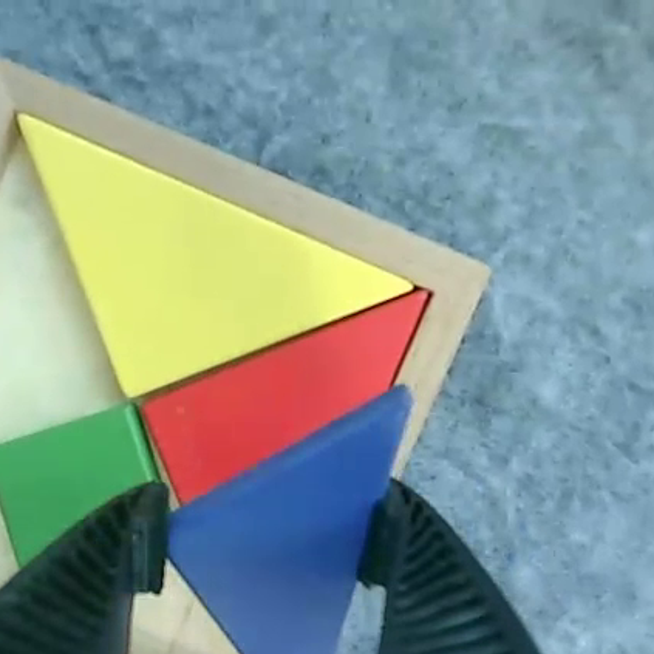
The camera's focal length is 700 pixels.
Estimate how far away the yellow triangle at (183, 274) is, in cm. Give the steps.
Actual span ~ 4.7 cm
Endpoints: (131, 394), (217, 199)
Span in the image = sqrt((217 - 131)**2 + (394 - 199)**2) = 213 px
Depth = focal length * actual span / span in the image = 700 * 4.7 / 213 = 15.4 cm
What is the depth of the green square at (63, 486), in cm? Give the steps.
Actual span ~ 3.5 cm
Endpoints: (1, 508), (152, 457)
Span in the image = sqrt((152 - 1)**2 + (508 - 457)**2) = 159 px
Depth = focal length * actual span / span in the image = 700 * 3.5 / 159 = 15.4 cm
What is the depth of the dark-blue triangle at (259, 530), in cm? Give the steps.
Actual span ~ 3.1 cm
Endpoints: (184, 507), (357, 560)
Span in the image = sqrt((357 - 184)**2 + (560 - 507)**2) = 181 px
Depth = focal length * actual span / span in the image = 700 * 3.1 / 181 = 12.0 cm
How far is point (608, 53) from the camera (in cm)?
15.9
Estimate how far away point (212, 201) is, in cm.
15.3
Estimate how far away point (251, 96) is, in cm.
16.2
